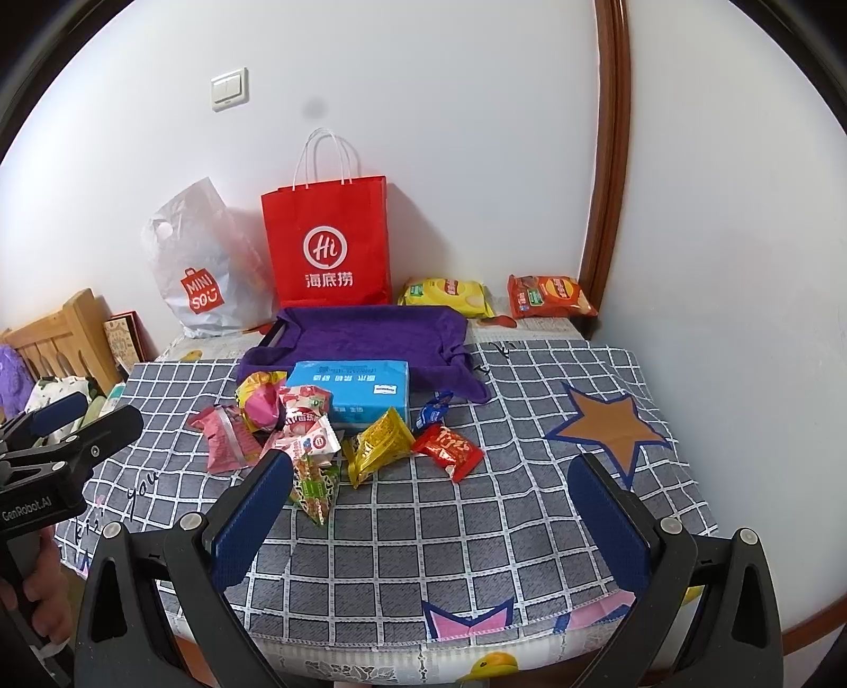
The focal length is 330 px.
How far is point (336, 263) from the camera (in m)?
0.571
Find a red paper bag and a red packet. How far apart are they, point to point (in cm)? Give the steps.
Red paper bag: at (327, 230), depth ≈ 53.2 cm
Red packet: at (457, 454), depth ≈ 34.7 cm
Difference across the image ≈ 39.9 cm
Depth difference = 53.2 - 34.7 = 18.5 cm
Total distance = sqrt(difference across the image^2 + depth difference^2) = sqrt(39.9^2 + 18.5^2) = 44.0 cm
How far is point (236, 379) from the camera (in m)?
0.457
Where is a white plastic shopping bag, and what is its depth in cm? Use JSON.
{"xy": [213, 278], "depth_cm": 51.4}
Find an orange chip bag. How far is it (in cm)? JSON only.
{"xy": [533, 297], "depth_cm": 66.1}
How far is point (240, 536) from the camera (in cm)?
6.6
